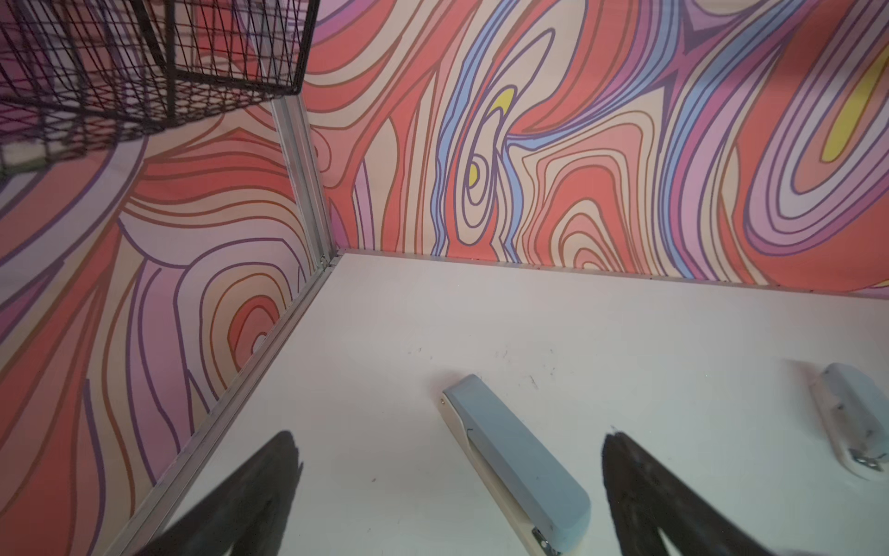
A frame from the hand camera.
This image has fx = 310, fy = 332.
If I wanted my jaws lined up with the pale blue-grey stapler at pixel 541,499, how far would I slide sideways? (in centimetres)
right by 6.6 cm
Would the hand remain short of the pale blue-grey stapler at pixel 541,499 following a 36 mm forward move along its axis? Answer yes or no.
yes
